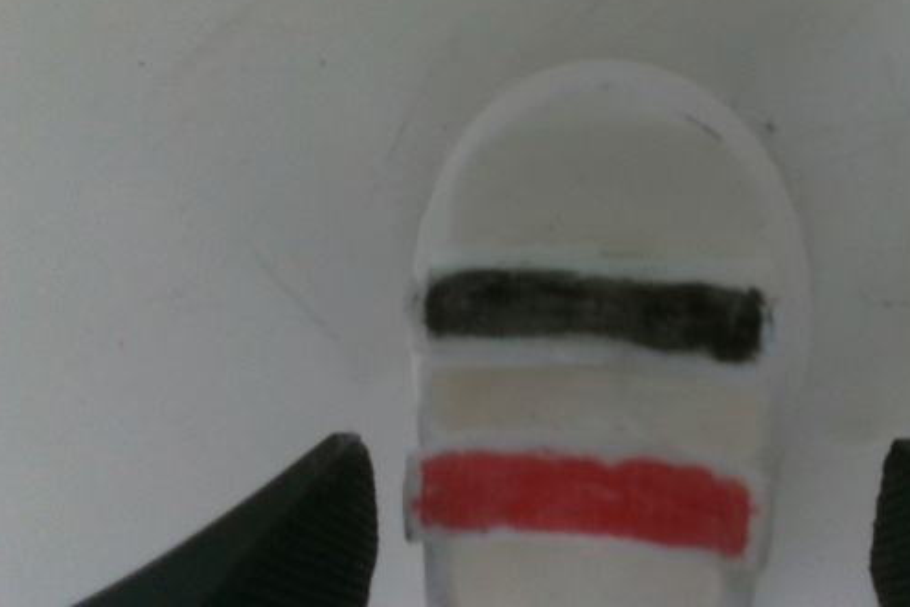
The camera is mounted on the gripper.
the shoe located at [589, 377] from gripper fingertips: 0.025 m.
